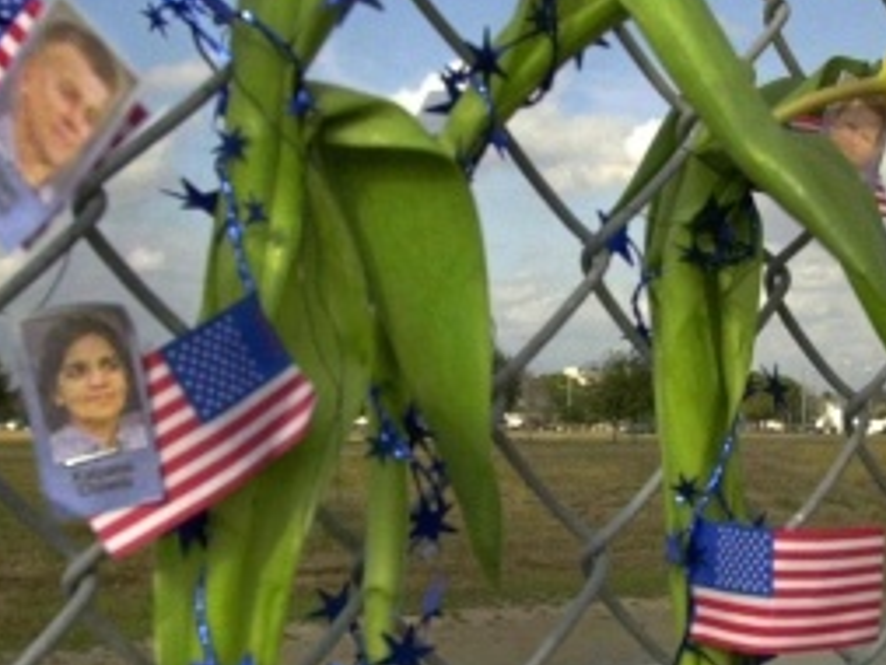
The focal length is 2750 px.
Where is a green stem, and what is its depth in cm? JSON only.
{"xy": [688, 456], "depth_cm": 92.5}
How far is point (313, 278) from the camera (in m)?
0.795
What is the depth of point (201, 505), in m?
0.765
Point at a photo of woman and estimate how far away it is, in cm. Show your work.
Position in the image: (89, 390)
Edge pixels: (78, 313), (99, 453)
Size in the image = √((99 - 78)² + (453 - 313)²) = 142 px
Real size ≈ 3.9 cm
Depth = focal length · real size / size in the image = 2750 · 3.9 / 142 = 75.5 cm
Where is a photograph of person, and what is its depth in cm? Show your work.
Position in the image: (89, 411)
Edge pixels: (71, 309), (106, 509)
Size in the image = √((106 - 71)² + (509 - 309)²) = 203 px
Real size ≈ 5.6 cm
Depth = focal length · real size / size in the image = 2750 · 5.6 / 203 = 75.9 cm
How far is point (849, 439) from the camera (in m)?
1.107
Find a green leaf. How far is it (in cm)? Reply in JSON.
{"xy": [765, 138], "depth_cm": 77.5}
